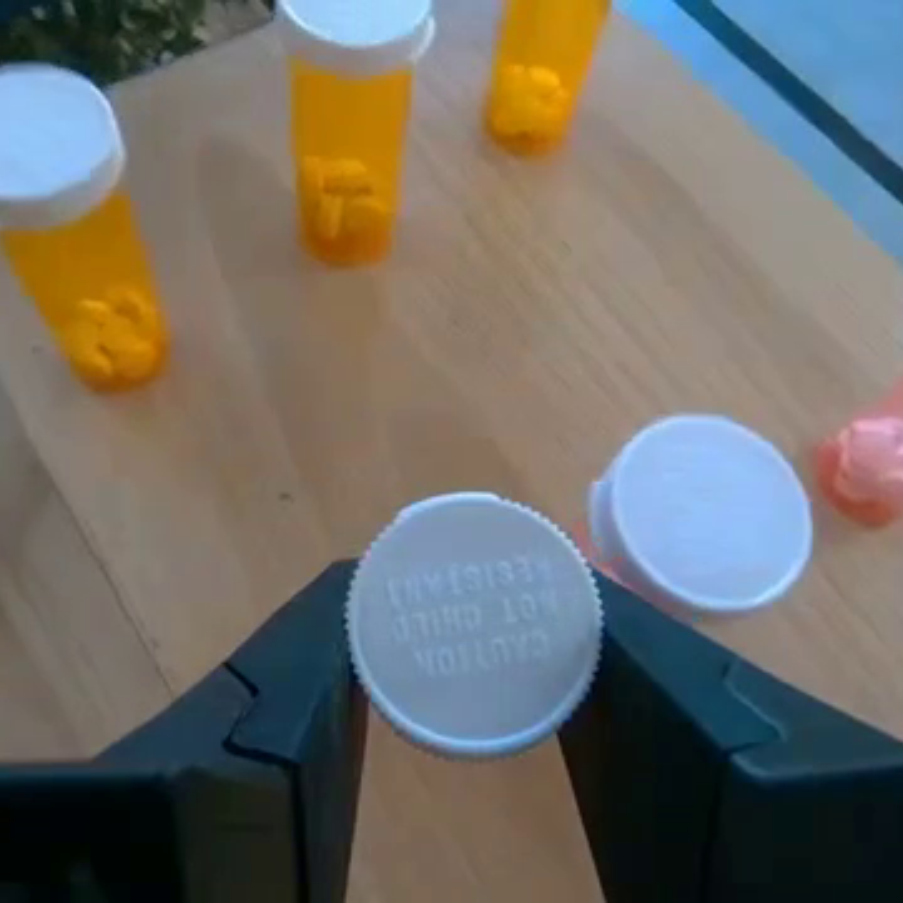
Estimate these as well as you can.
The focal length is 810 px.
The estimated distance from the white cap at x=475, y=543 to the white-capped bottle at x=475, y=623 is 0.8 centimetres.
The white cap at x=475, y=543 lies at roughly 8.5 centimetres from the camera.
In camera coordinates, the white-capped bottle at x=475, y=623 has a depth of 8.3 centimetres.
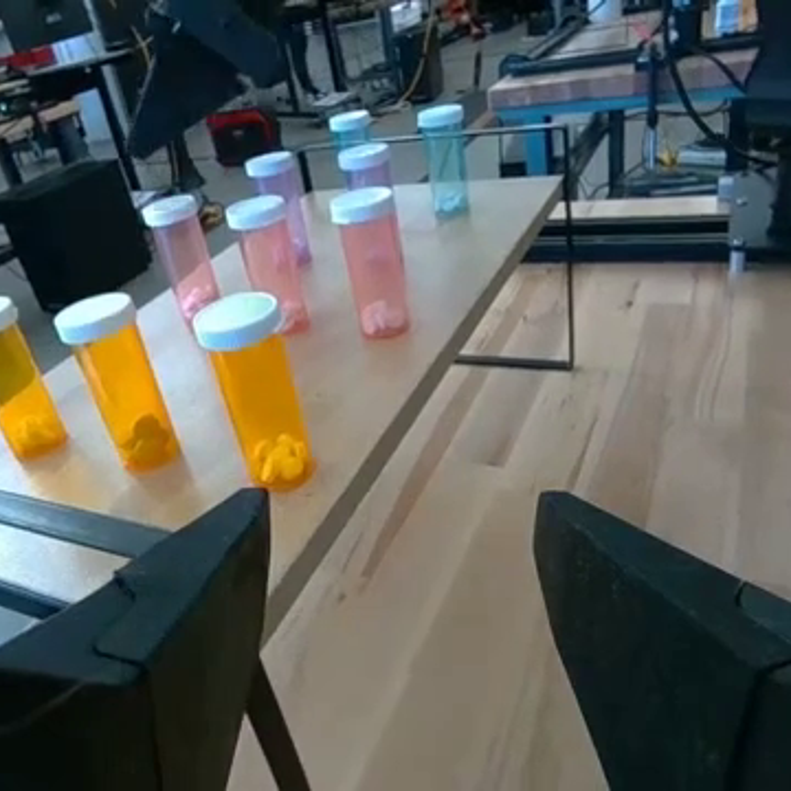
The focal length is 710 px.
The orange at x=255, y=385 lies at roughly 21.8 centimetres from the camera.
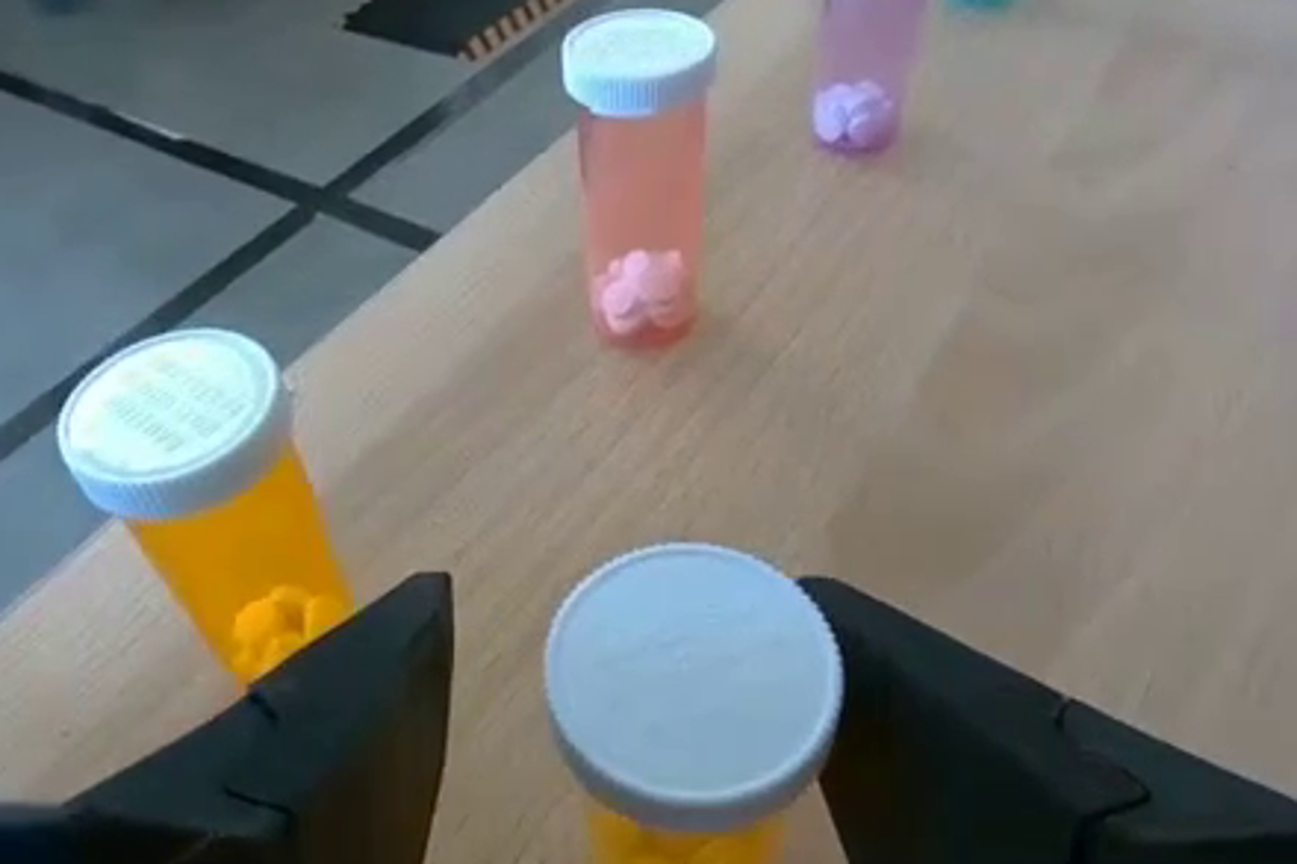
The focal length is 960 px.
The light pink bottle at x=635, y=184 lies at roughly 17.8 centimetres from the camera.
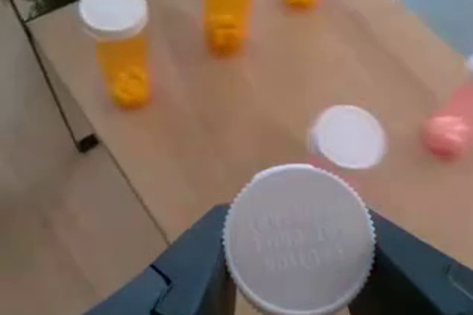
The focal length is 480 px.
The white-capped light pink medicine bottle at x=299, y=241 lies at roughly 8.1 centimetres from the camera.
